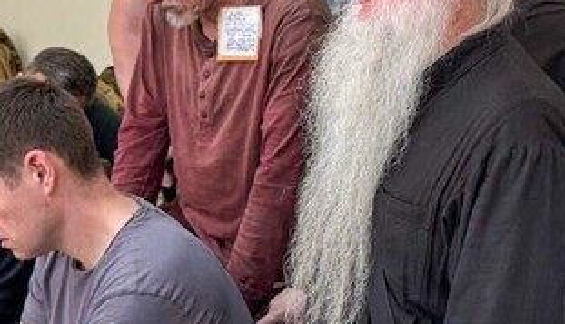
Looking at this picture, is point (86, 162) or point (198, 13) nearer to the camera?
point (86, 162)

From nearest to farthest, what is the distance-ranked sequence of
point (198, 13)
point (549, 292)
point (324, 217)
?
point (549, 292), point (324, 217), point (198, 13)

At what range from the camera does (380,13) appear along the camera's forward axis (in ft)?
6.62

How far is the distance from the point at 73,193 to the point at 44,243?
0.10 m

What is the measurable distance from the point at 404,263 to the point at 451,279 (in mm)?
91

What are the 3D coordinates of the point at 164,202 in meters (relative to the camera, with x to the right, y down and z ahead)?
(-0.30, 0.10, 3.51)

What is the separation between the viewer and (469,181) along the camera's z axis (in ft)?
6.06

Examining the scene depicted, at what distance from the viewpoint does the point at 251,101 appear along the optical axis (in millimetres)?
3004

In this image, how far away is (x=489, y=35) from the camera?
1974mm

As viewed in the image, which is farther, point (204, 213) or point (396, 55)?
point (204, 213)

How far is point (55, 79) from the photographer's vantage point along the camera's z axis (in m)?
4.25

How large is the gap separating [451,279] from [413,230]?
10 cm

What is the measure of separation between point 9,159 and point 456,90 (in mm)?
948

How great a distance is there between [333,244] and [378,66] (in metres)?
0.28

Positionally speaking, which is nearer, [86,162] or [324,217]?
[324,217]

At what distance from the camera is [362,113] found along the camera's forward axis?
80.5 inches

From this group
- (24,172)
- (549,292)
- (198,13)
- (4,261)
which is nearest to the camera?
(549,292)

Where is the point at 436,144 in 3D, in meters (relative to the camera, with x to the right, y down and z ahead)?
(0.22, -0.02, 1.93)

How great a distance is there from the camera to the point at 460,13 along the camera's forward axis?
199 centimetres

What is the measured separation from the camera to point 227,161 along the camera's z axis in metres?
3.06

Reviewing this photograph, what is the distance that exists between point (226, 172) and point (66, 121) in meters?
0.58

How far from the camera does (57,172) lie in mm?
2547

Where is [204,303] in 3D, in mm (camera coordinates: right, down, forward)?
(-138, 250, 2466)
